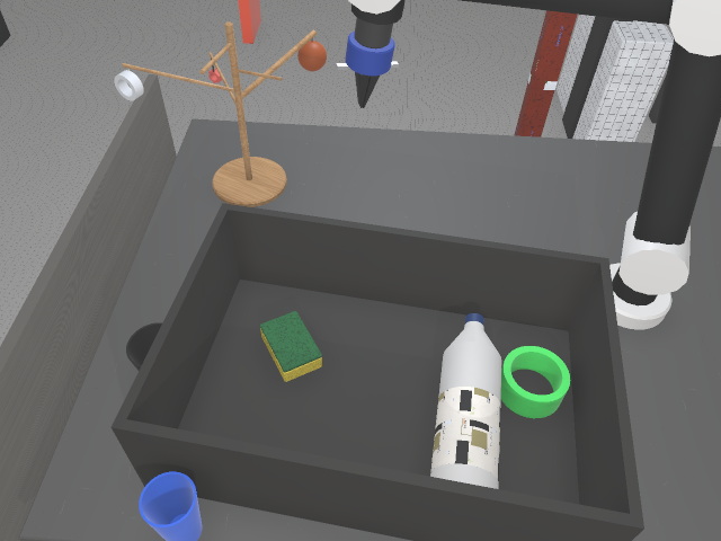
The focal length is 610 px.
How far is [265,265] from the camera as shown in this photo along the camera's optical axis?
41.19 inches

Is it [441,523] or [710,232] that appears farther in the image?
[710,232]

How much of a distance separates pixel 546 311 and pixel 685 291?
11.60 inches

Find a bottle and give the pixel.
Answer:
(469, 409)

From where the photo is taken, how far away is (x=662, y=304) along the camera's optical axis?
1.035 m

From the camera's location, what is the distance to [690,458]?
88.9 centimetres

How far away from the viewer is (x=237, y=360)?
3.190 feet

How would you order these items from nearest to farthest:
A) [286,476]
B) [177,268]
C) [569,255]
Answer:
[286,476], [569,255], [177,268]

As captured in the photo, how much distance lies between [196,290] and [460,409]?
1.339 ft

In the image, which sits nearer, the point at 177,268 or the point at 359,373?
the point at 359,373

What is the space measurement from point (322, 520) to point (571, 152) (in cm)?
97.1

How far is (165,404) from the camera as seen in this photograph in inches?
32.52

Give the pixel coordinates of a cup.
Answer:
(170, 506)

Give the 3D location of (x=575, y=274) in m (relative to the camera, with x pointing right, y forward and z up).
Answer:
(0.326, 0.934, -0.006)

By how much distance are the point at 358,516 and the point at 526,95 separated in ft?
5.750

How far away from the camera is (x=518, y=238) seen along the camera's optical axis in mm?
1182

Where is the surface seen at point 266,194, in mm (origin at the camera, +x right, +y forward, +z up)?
(-190, 1226, 153)

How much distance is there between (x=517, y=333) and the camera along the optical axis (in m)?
1.026

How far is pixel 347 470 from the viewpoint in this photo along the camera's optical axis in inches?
26.84
